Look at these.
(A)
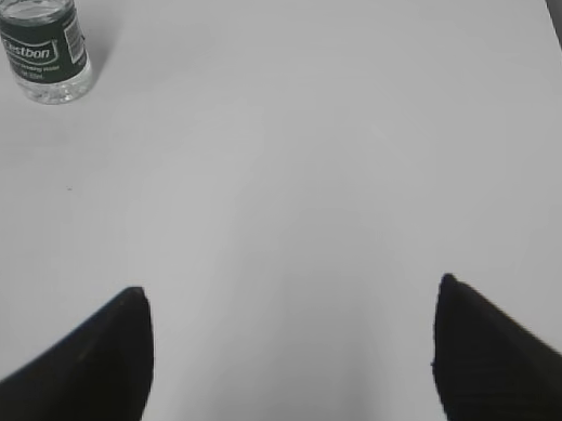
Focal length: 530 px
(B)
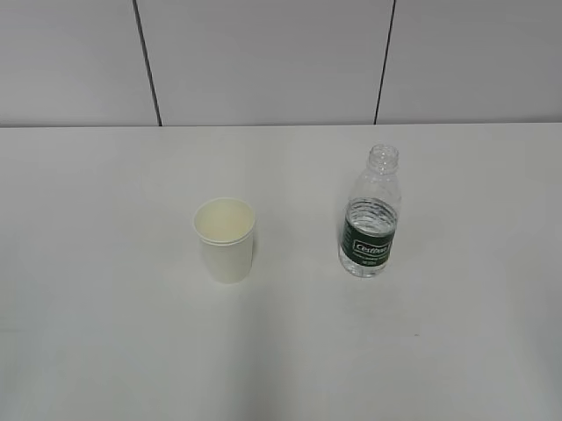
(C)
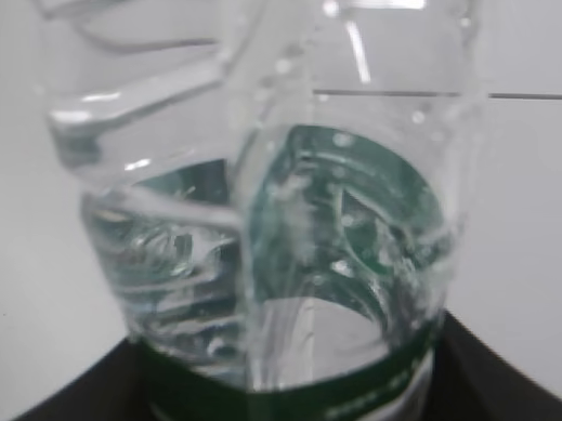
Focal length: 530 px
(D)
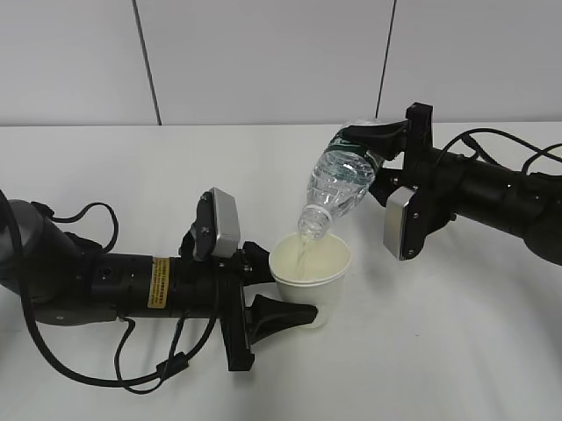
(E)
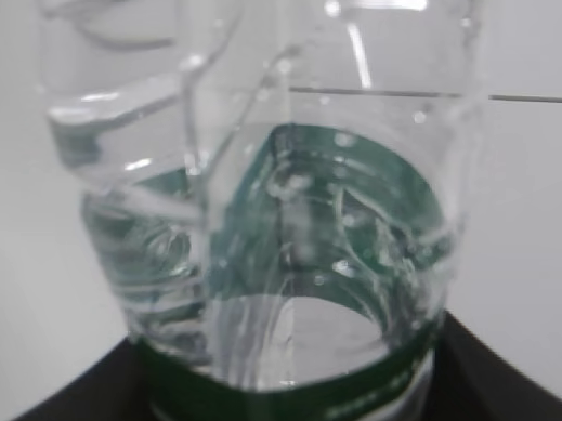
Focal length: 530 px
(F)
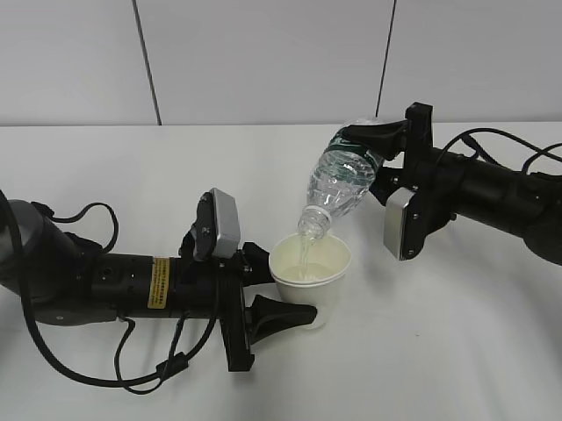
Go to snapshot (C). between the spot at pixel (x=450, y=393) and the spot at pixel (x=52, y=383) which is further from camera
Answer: The spot at pixel (x=52, y=383) is more distant.
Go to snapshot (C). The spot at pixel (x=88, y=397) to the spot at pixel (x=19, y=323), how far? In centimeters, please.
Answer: Straight line: 21.4 centimetres.
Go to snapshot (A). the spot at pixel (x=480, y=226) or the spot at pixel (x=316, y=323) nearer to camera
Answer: Closer: the spot at pixel (x=316, y=323)
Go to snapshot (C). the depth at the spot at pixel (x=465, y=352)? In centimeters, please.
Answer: Roughly 8.7 centimetres.
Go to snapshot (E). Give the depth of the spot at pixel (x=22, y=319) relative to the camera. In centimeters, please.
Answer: Estimated at 27.1 centimetres.
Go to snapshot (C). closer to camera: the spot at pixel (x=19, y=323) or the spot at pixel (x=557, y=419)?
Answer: The closer one is the spot at pixel (x=557, y=419).
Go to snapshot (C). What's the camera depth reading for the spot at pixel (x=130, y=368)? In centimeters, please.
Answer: Looks like 8.6 centimetres.
